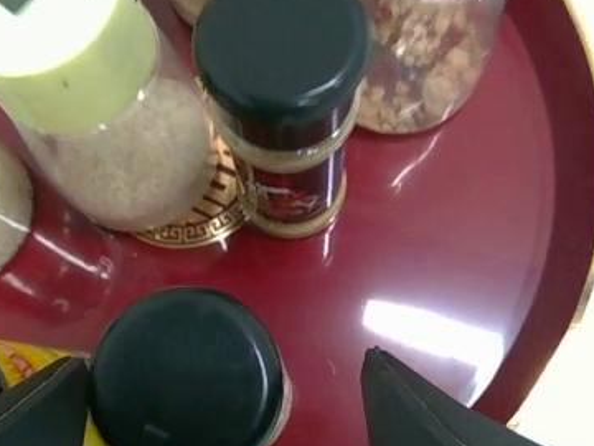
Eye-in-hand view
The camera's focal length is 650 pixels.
lens-to-pixel (500, 296) distance:
23.5 cm
nearer item, pixel (467, 114) vs pixel (492, 410):
Pixel (492, 410)
pixel (413, 17) distance to camera:
19.4 cm
range to pixel (510, 379):
21.8 cm
